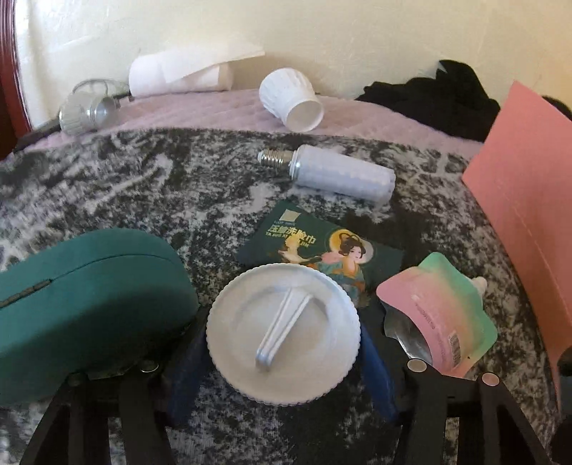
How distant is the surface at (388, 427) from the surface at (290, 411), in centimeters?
5.0 cm

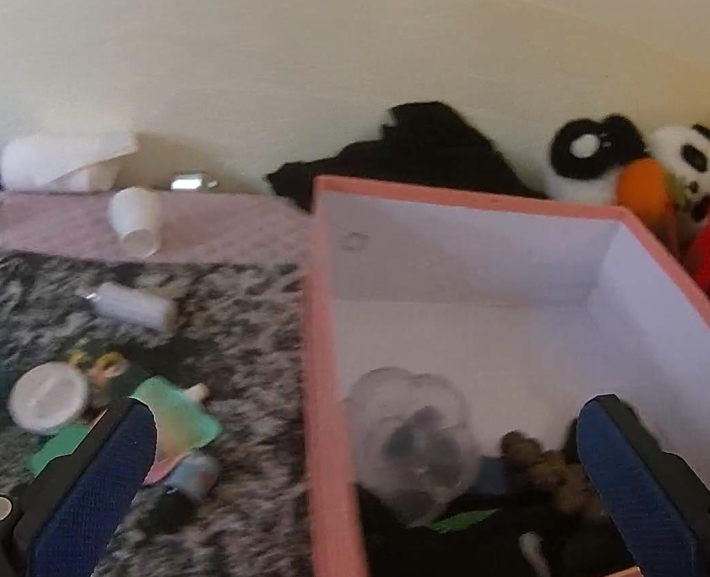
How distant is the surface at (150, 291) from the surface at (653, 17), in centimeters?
75.2 cm

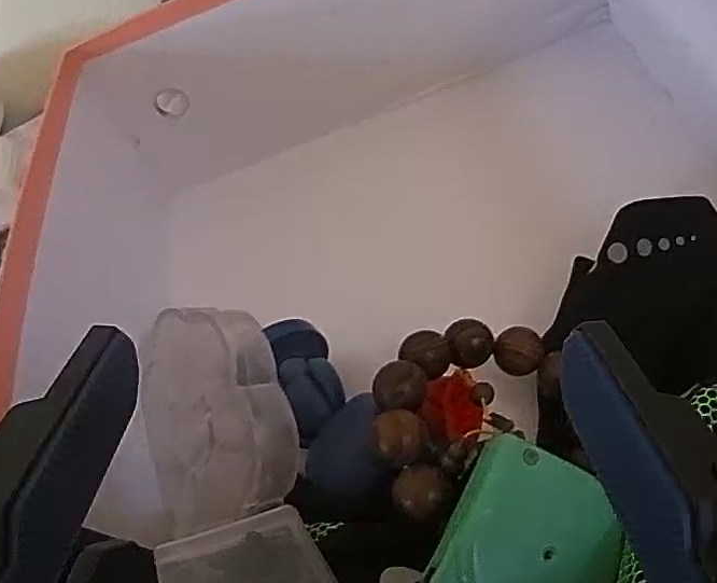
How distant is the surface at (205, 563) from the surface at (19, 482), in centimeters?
14.5 cm

